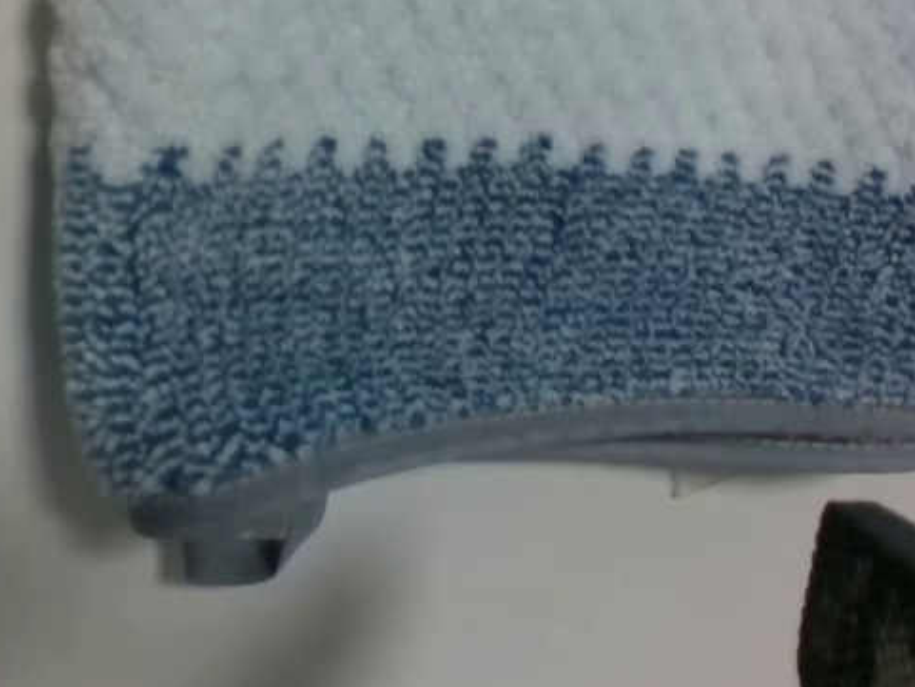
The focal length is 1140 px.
Query: how far to strafe and how far to raise or lower to aim at the towel seen at (467, 151)
[centimetres]
Result: 2 to the right and 3 up
Query: how far do the fingers have to go forward to get to the towel seen at (467, 151)
[centimetres]
Result: 6
